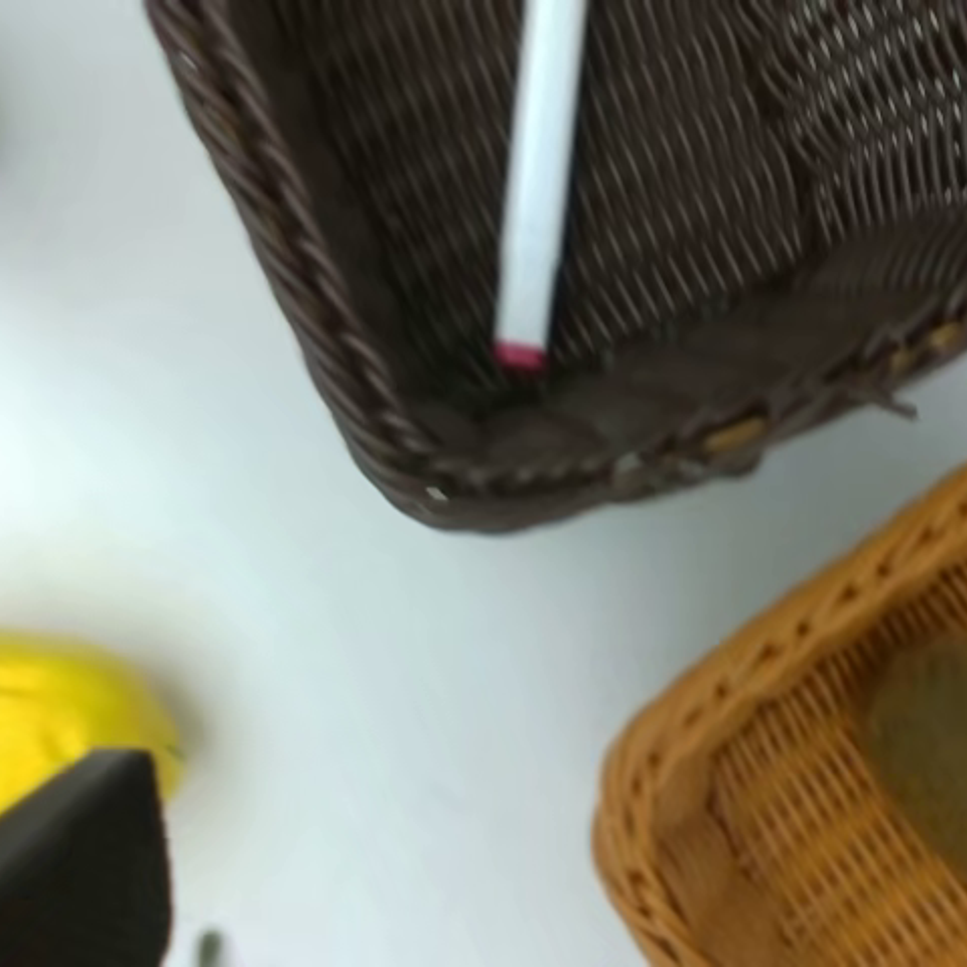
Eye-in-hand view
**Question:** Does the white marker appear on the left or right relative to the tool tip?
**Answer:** left

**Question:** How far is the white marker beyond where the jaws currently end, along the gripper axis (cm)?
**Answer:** 25.1

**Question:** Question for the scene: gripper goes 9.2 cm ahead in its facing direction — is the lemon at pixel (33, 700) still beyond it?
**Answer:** Yep

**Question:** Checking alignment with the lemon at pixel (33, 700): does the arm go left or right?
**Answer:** left

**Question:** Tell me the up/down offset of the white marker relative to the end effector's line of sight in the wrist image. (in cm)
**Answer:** up by 4.6

